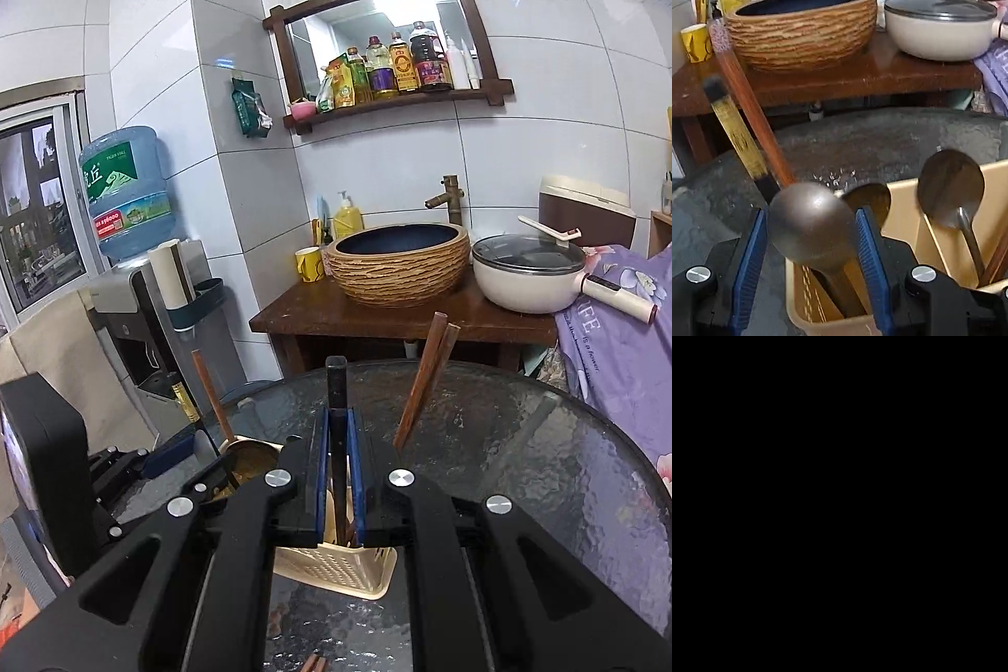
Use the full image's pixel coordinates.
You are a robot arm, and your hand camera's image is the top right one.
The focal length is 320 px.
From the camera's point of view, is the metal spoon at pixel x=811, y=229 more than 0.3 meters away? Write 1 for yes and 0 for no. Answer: 0
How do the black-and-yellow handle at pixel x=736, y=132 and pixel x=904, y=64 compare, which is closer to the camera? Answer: The black-and-yellow handle at pixel x=736, y=132
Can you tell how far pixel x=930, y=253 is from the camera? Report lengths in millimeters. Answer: Approx. 168 millimeters
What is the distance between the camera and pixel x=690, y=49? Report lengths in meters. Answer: Approx. 0.805 meters
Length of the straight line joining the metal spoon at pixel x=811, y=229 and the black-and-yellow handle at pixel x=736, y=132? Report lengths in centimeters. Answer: Approx. 4.5 centimeters
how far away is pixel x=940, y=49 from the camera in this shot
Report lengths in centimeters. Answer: Approx. 63.2 centimeters
